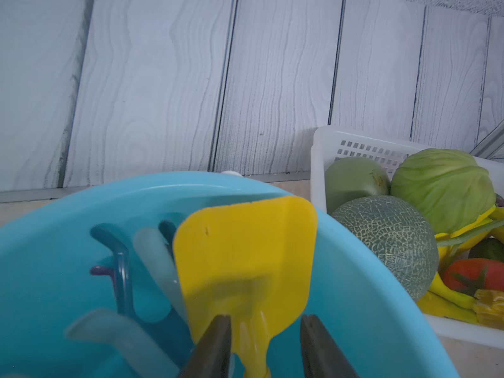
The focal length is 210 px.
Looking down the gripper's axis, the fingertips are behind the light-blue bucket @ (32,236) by 1.5 centimeters.
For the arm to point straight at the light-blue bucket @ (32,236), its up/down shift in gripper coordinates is 3.2 centimeters up.
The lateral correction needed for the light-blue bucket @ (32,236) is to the left.
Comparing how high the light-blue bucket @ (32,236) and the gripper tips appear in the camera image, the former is higher.
